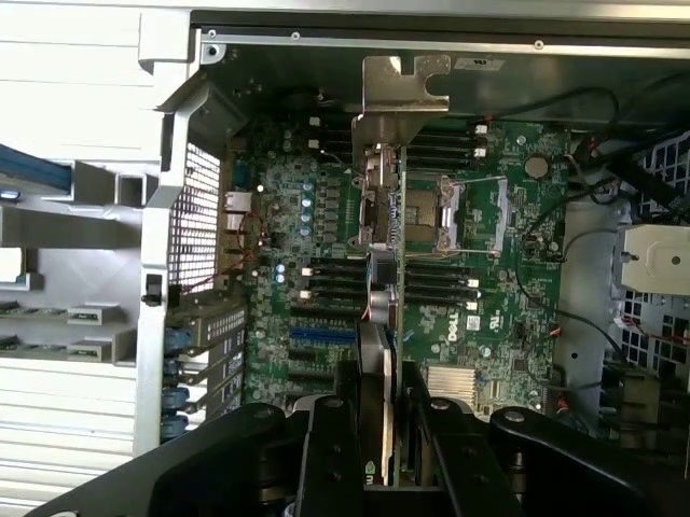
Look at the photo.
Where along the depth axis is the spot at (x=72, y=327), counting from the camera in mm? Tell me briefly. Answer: Maybe 431 millimetres.
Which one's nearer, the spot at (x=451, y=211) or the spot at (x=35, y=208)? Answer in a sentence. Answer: It's the spot at (x=451, y=211).
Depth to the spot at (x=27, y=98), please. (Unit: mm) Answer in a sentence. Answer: I'd say 439 millimetres.
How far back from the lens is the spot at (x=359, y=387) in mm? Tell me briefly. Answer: Roughly 134 millimetres.
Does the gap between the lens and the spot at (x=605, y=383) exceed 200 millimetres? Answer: yes
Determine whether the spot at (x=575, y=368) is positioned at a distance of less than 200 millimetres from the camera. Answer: no
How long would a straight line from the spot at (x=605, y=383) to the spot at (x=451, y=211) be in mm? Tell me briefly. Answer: About 186 millimetres.
